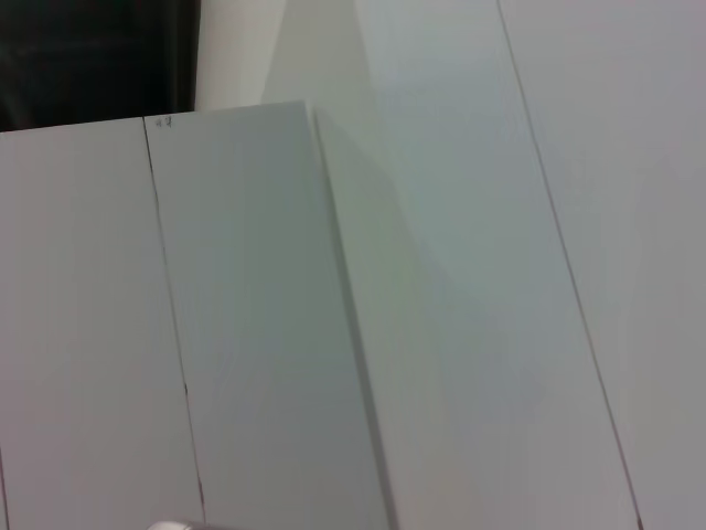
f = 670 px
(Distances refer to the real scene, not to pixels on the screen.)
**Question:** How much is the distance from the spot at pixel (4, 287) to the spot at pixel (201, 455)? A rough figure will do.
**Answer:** Around 49 centimetres, point to point.

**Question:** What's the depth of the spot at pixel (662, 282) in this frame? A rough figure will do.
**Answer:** It's about 52 centimetres away.

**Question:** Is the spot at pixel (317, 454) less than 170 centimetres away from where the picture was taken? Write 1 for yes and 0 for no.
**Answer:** 1

